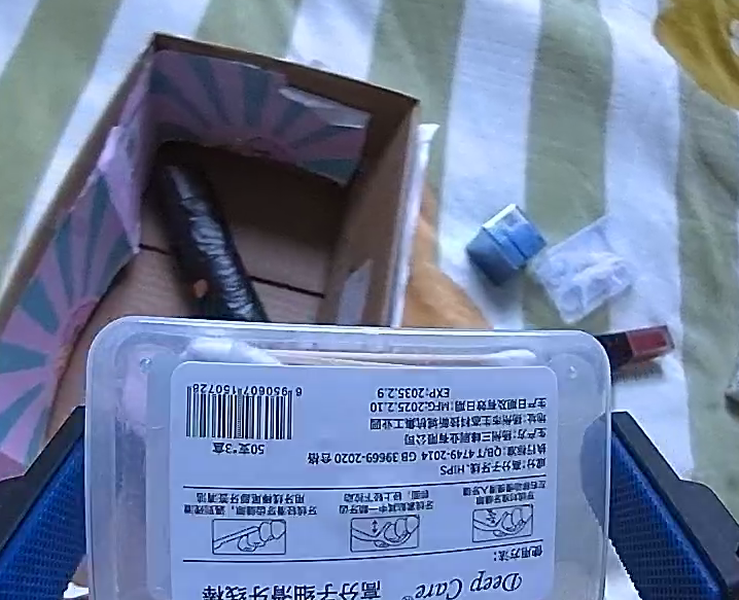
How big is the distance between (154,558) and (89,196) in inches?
10.04

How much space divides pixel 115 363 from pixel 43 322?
23.3 cm

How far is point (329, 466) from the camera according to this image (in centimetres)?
9.2

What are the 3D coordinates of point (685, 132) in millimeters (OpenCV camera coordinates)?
(281, -144, 497)

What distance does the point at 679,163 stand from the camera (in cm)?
49.5

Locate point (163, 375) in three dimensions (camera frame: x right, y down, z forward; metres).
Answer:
(-0.031, 0.012, 0.091)

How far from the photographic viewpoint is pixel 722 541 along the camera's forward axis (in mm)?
75

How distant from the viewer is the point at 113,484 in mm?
88

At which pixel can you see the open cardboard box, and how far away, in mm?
[375,192], 365 mm

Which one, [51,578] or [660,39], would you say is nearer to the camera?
[51,578]

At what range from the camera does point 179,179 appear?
38.3cm

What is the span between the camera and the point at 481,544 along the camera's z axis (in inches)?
3.76

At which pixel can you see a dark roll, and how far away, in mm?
(211, 245), 371 mm

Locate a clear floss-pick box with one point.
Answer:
(351, 500)

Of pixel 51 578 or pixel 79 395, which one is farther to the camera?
pixel 79 395

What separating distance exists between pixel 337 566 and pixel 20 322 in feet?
0.770

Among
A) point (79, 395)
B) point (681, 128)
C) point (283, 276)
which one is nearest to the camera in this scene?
point (79, 395)

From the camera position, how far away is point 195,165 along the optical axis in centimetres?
39.9

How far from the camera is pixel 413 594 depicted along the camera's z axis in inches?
3.62

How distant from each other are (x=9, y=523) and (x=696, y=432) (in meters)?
0.464
